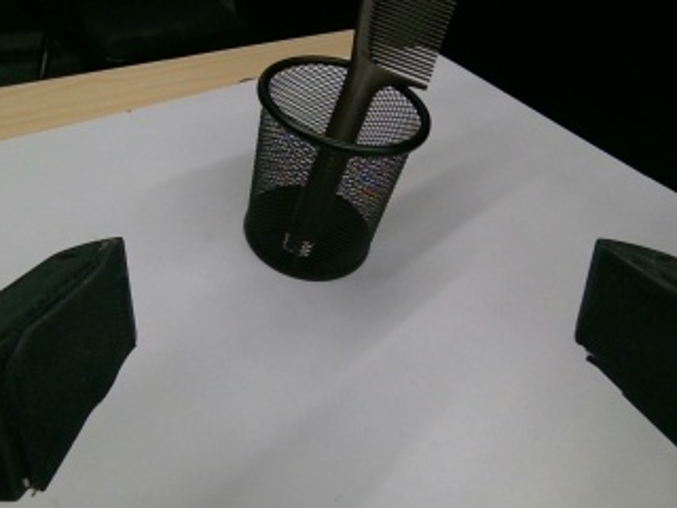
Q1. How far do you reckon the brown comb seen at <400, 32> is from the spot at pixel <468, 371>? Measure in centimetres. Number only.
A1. 19.2

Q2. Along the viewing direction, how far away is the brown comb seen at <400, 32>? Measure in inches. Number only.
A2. 9.9

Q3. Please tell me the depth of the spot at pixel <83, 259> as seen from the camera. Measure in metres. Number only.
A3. 0.079

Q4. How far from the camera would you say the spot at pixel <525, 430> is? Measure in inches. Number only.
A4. 9.6

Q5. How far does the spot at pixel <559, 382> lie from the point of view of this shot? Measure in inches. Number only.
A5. 10.7

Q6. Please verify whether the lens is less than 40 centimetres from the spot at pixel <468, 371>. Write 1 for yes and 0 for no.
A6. 1

